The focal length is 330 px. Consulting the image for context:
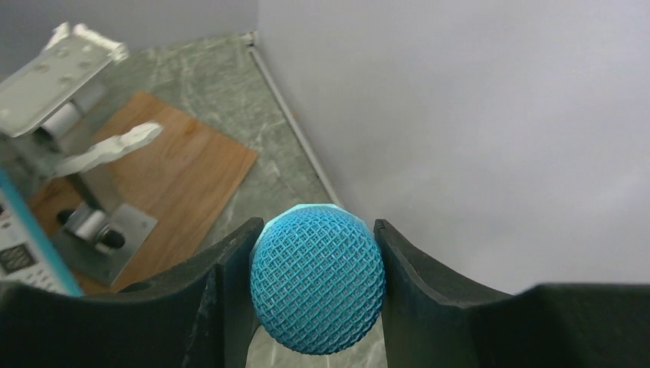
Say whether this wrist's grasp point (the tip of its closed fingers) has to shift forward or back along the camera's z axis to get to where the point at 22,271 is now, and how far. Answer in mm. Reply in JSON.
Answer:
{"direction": "forward", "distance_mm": 39}

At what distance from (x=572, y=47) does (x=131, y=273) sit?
526mm

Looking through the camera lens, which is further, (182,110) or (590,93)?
(182,110)

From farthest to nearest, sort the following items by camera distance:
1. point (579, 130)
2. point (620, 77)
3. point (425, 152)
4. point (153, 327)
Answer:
point (425, 152) > point (579, 130) > point (620, 77) > point (153, 327)

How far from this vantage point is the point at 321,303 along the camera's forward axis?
0.333 feet

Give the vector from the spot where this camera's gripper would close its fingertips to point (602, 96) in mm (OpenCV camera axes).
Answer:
(192, -77, 77)

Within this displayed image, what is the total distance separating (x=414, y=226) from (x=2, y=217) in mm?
413

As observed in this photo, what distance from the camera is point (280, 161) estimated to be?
57.2 centimetres

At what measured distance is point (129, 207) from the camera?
46.4 cm

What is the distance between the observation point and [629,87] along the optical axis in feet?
0.694

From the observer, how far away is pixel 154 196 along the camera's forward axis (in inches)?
18.98

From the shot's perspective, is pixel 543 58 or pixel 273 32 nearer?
pixel 543 58

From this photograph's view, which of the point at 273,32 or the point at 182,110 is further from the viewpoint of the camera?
the point at 273,32

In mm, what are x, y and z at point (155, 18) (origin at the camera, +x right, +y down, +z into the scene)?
(-292, -273, 546)

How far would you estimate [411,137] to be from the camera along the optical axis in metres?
0.403

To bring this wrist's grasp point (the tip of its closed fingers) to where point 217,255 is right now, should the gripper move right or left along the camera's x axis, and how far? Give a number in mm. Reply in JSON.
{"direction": "left", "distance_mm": 28}

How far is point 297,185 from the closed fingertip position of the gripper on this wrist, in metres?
0.417

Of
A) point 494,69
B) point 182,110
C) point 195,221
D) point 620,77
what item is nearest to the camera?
point 620,77

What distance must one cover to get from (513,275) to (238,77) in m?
0.539

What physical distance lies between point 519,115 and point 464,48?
7.8cm

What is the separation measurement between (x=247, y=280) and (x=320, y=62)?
45.7 cm

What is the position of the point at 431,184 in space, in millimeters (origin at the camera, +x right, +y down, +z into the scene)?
(122, 2, 403)

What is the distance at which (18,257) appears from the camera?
0.191 m

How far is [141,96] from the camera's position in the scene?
541 millimetres

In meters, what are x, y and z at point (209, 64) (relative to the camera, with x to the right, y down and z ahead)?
(-0.223, -0.217, 0.609)

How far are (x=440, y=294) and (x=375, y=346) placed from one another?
485mm

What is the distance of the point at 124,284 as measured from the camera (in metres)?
0.430
